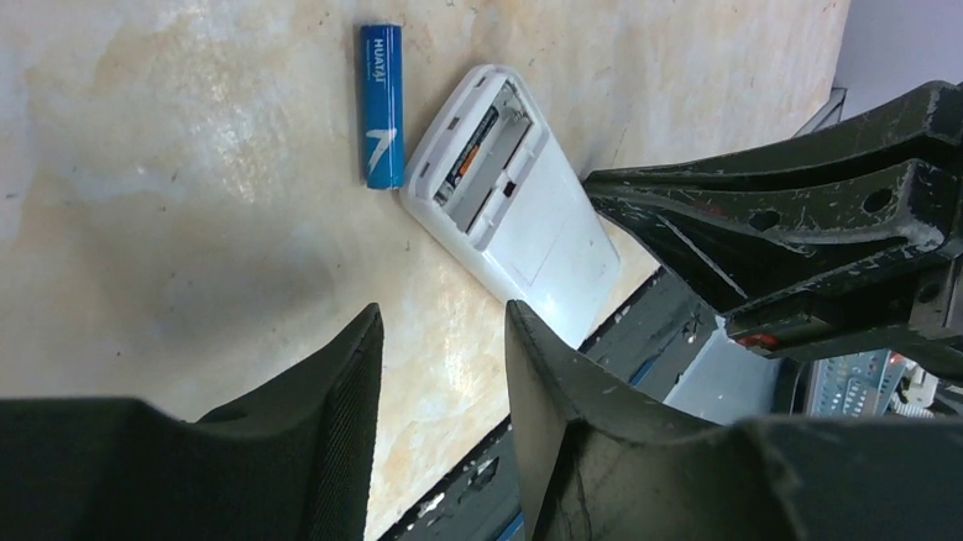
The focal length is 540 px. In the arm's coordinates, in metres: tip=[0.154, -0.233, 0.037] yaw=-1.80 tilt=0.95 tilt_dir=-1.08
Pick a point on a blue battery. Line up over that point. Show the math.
Blue battery: at (382, 35)
Where the gripper would land: (384, 288)
Gap right in the picture ≈ -0.006 m
Gap up in the picture ≈ 0.074 m
Picture right, in the arm's axes = (cos(yaw), sin(yaw)) = (cos(-1.80), sin(-1.80)) = (-0.227, -0.974)
Picture up, in the arm's axes = (-sin(yaw), cos(yaw)) = (0.974, -0.227)
Move = gap right × picture right + gap up × picture up = -0.006 × (-0.227, -0.974) + 0.074 × (0.974, -0.227) = (0.073, -0.011) m
Goal = tip + move = (0.154, -0.233) + (0.073, -0.011) = (0.227, -0.244) m
Length of the move = √(0.073² + (-0.011)²) = 0.074 m
Lined up already (within 0.02 m)? 0.074 ≥ 0.02, so no
